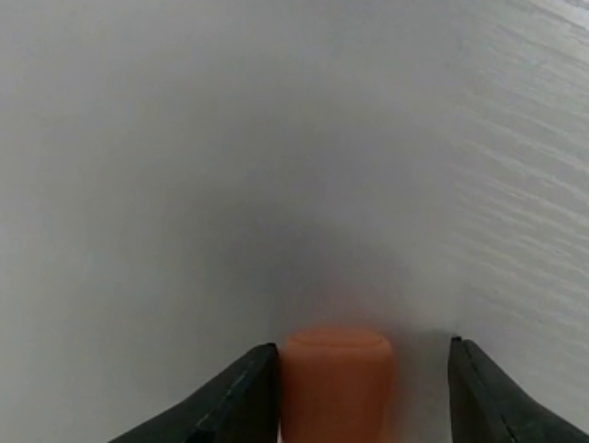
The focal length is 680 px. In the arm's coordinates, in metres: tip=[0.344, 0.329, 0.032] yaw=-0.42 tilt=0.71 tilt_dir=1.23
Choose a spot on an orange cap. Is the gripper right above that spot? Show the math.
Orange cap: at (336, 369)
Going straight down, the gripper lands at: (363, 358)
Offset right in the image ≈ -0.003 m
Offset up in the image ≈ 0.002 m
Image right, in the arm's axes = (cos(yaw), sin(yaw)) = (cos(-0.42), sin(-0.42)) = (0.913, -0.408)
Image up, in the arm's axes = (-sin(yaw), cos(yaw)) = (0.408, 0.913)
Move = offset right * image right + offset up * image up = -0.003 * (0.913, -0.408) + 0.002 * (0.408, 0.913) = (-0.002, 0.003) m
Goal = tip + move = (0.344, 0.329) + (-0.002, 0.003) = (0.342, 0.332) m
Distance to move = sqrt((-0.002)^2 + 0.003^2) = 0.004 m
Lined up (within 0.02 m)? 0.004 < 0.02, so yes
